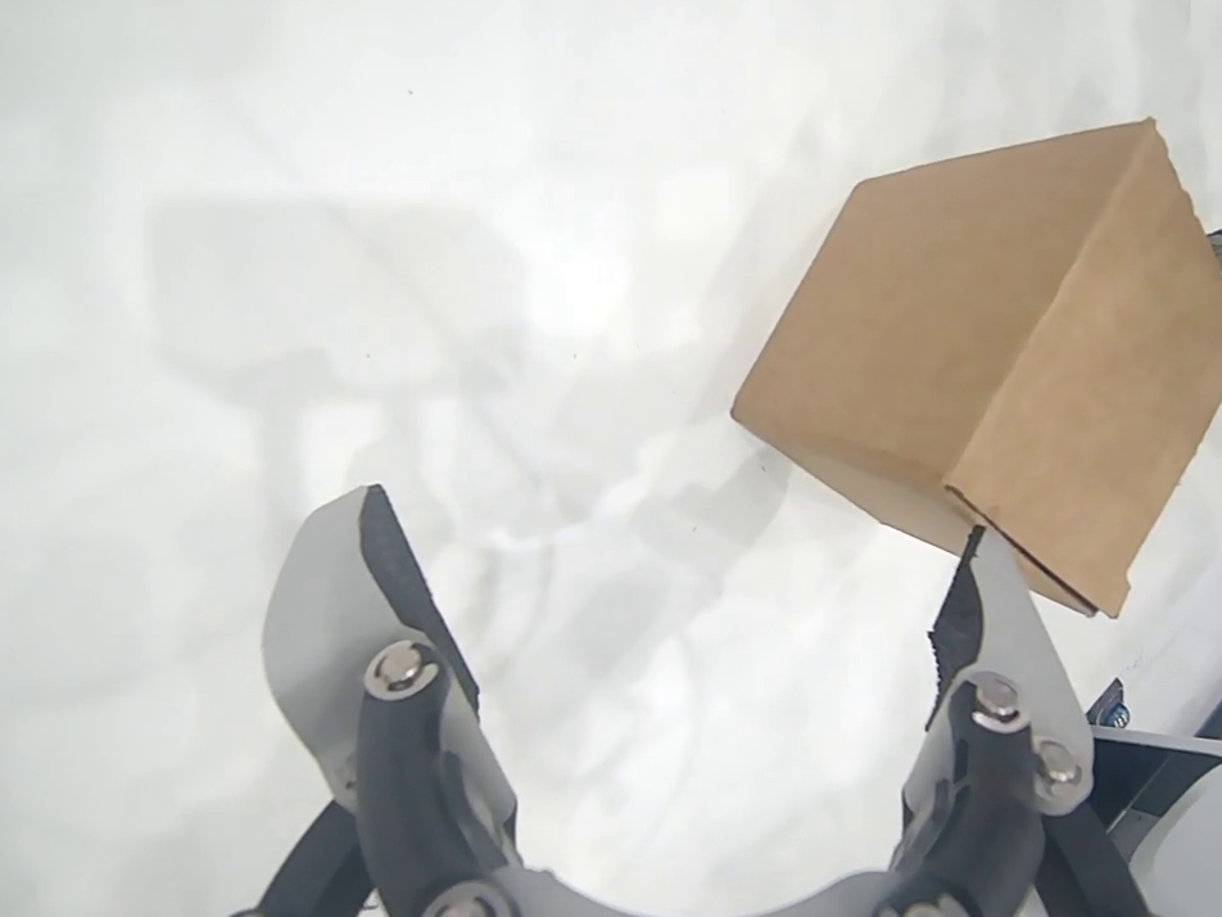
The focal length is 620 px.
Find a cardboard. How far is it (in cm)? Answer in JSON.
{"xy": [1014, 338], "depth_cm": 11.3}
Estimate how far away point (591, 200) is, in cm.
14.3
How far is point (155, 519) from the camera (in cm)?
12.1
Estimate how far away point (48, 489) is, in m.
0.111
